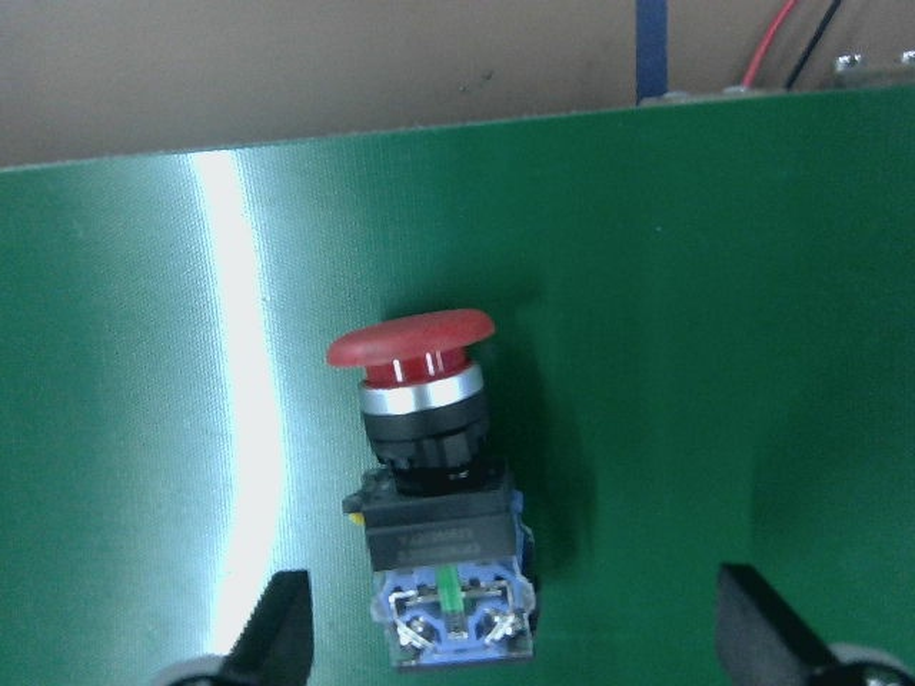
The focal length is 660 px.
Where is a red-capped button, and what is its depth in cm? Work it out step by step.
Pixel: (418, 349)
Opposite edges: (332, 364), (487, 336)
Size in the image = √((487 − 332)² + (364 − 336)²) = 158 px
Real size ≈ 3.7 cm
Distance from the camera = focal length × real size / size in the image = 660 × 3.7 / 158 = 15.5 cm
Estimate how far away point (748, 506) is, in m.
0.17
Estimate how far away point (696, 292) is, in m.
0.17
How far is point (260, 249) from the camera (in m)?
0.18
